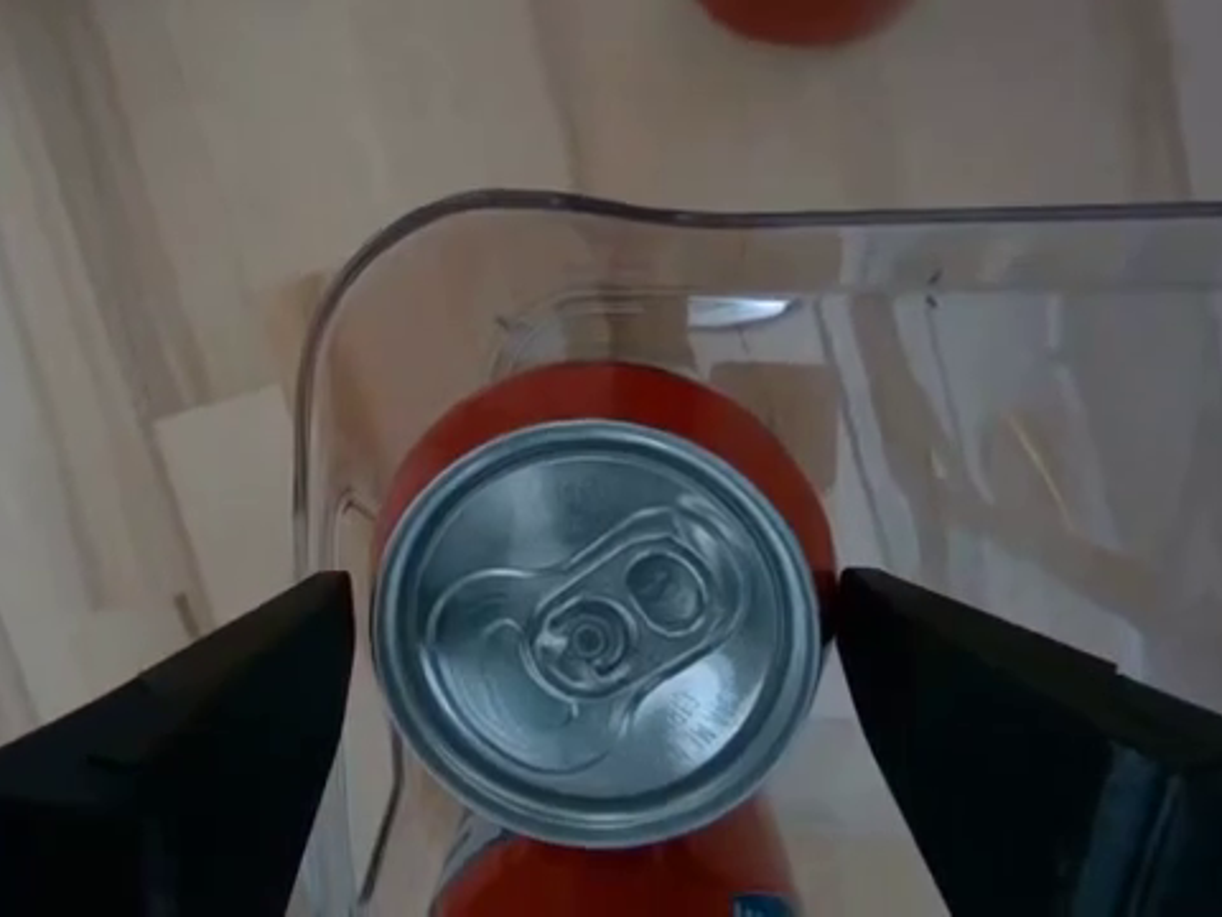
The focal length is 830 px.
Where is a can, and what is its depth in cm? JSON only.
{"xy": [596, 627], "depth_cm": 9.9}
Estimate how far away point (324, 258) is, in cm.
22.5
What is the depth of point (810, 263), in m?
0.21
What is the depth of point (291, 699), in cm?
8.4
